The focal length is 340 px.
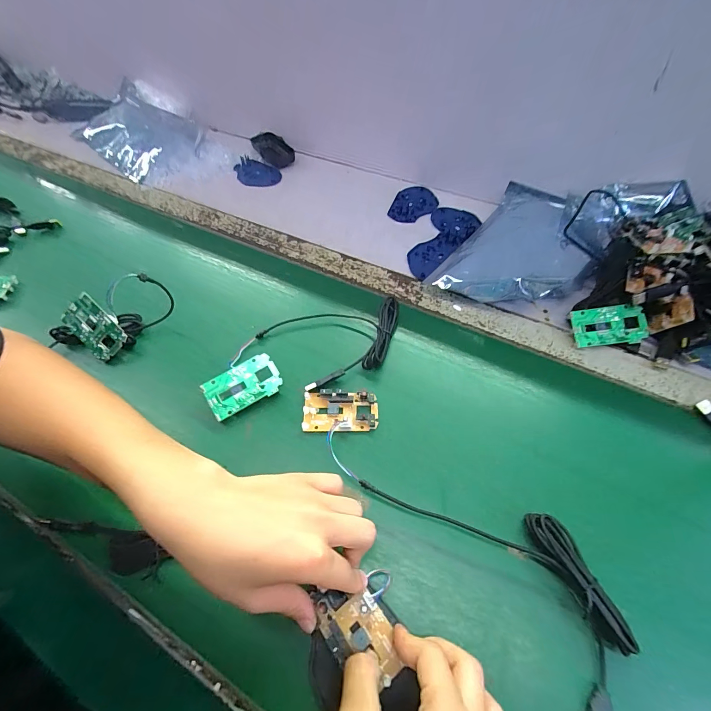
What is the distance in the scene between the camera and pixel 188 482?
232mm

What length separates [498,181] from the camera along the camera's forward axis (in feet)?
2.15

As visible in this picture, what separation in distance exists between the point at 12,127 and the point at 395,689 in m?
1.38

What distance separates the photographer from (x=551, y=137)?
0.54 m

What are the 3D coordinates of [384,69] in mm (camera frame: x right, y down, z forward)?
(36, -350, 421)

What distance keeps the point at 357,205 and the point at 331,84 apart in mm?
228

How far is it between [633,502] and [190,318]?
53.5cm

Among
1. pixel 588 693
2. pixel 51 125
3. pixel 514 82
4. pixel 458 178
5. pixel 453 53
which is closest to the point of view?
pixel 588 693

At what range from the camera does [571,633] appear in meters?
0.26

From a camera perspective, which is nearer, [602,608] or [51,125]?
[602,608]

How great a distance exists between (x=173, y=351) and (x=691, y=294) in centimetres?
62.5

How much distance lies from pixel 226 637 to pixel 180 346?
0.31 meters

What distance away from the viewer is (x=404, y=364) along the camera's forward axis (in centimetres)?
40.1

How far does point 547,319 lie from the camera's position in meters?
0.44

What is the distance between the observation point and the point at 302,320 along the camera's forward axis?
0.44 meters

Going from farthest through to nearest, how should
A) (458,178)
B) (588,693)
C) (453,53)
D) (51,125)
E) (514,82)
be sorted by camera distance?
1. (51,125)
2. (458,178)
3. (514,82)
4. (453,53)
5. (588,693)

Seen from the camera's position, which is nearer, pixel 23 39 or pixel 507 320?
pixel 507 320

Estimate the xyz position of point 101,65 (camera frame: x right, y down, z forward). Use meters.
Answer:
(-0.653, -0.743, 0.883)

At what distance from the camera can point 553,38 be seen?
0.36 metres

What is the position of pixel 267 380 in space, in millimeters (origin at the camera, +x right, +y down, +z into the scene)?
(-96, 27, 375)

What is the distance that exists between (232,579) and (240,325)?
12.07 inches

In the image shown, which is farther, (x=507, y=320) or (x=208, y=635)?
(x=507, y=320)

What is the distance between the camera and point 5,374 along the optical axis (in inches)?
9.94
